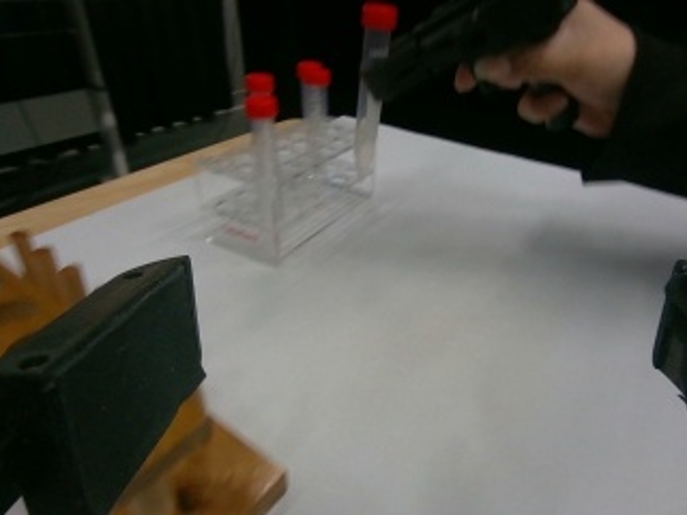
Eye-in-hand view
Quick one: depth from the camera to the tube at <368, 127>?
about 340 millimeters
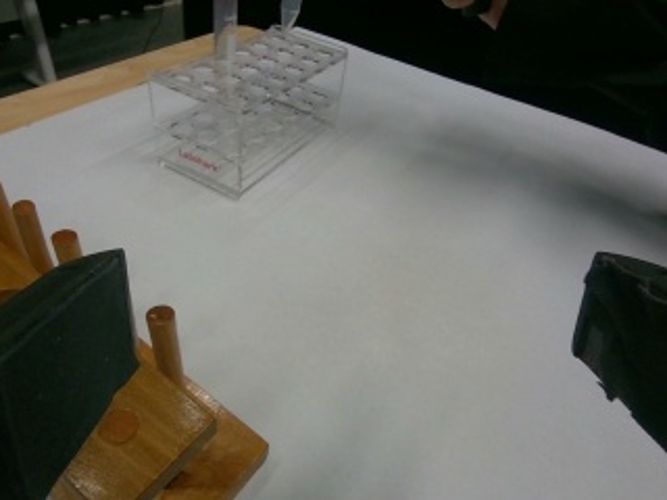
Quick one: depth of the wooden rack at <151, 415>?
about 122 millimeters
